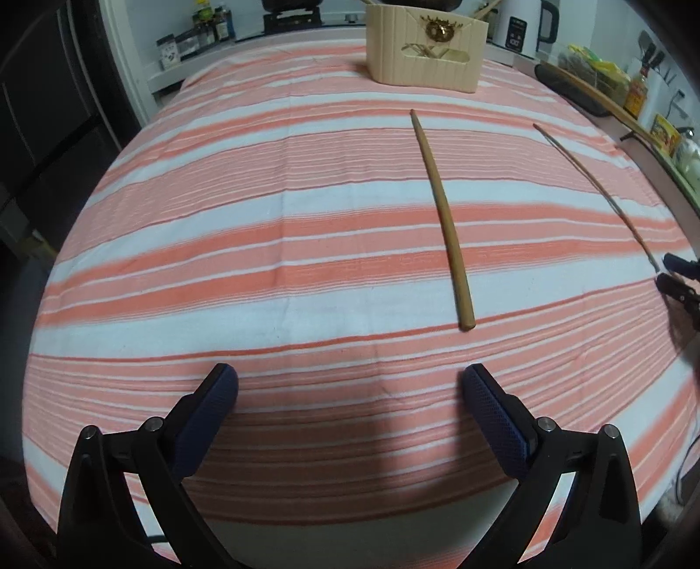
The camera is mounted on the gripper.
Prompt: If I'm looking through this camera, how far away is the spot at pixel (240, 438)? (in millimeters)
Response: That's 98 mm.

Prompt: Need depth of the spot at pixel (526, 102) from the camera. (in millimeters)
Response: 293 mm.

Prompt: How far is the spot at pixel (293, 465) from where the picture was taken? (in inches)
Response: 3.7 in, roughly.

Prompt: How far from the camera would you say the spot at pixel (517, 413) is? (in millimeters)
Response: Depth: 67 mm.

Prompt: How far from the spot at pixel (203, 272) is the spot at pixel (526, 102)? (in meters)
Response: About 0.511 m, straight-line.

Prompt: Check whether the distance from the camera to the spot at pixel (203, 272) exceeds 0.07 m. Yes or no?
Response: Yes

